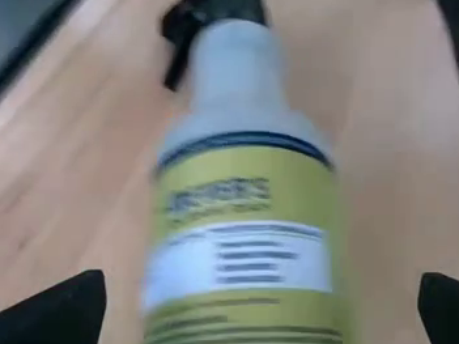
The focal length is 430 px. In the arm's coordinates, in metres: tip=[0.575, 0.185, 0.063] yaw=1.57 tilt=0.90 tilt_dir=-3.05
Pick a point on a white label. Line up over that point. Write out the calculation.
White label: at (241, 254)
Going straight down, the gripper lands at: (267, 290)
Offset right in the picture ~ -0.007 m
Offset up in the picture ~ 0.009 m
Picture right, in the arm's axes = (cos(yaw), sin(yaw)) = (cos(1.57), sin(1.57)) = (0.001, 1.000)
Picture up, in the arm's axes = (-sin(yaw), cos(yaw)) = (-1.000, 0.001)
Move = offset right * picture right + offset up * picture up = -0.007 * (0.001, 1.000) + 0.009 * (-1.000, 0.001) = (-0.009, -0.007) m
Goal = tip + move = (0.575, 0.185) + (-0.009, -0.007) = (0.566, 0.178) m
Distance to move = sqrt((-0.009)**2 + (-0.007)**2) = 0.011 m
Lined up already (within 0.02 m)? 0.011 < 0.02, so yes
